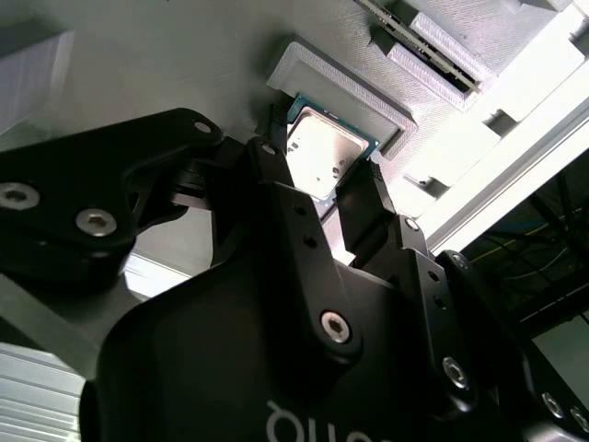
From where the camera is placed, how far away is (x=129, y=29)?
0.421 feet

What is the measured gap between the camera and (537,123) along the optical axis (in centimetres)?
15.7

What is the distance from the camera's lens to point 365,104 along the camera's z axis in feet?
0.45

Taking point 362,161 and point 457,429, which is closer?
point 457,429

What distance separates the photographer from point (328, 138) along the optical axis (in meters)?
0.14

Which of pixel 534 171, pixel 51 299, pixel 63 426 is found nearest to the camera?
pixel 51 299

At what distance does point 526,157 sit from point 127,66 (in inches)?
6.95

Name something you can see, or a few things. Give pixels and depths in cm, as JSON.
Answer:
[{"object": "cpu", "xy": [324, 152], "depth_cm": 14.4}]

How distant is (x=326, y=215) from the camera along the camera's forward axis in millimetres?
168

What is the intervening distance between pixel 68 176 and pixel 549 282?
166.4 cm

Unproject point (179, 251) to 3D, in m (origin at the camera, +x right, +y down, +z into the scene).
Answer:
(-0.061, 0.017, 0.196)

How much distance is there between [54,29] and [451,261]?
0.521 ft

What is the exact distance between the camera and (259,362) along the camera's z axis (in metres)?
0.07

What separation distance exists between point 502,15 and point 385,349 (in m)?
0.12

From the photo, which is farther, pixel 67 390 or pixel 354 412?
pixel 67 390

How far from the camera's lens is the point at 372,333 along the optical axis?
0.08 m

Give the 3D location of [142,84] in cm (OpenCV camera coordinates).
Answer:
(-5.8, -5.2, 14.0)

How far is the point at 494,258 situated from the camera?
1.30 m
